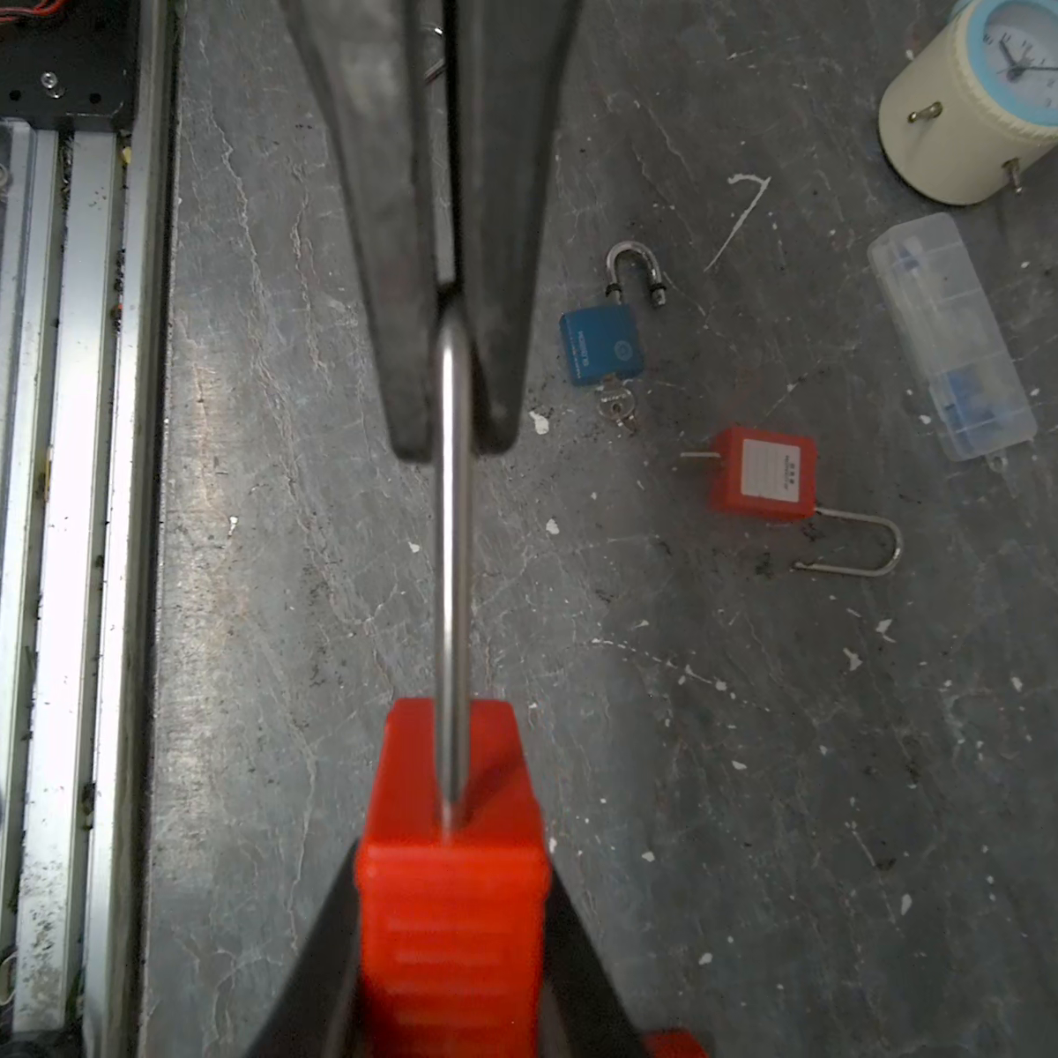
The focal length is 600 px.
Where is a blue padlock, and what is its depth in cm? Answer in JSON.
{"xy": [599, 332], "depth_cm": 30.9}
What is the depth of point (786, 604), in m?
0.310
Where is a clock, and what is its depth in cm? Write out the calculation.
Pixel: (999, 90)
Endpoints: (928, 44), (1051, 148)
Apparent size = √((1051 - 928)² + (148 - 44)²) = 161 px
Actual size ≈ 7.9 cm
Distance = focal length × actual size / apparent size = 600 × 7.9 / 161 = 29.4 cm
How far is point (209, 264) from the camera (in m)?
0.315
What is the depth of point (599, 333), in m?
0.309
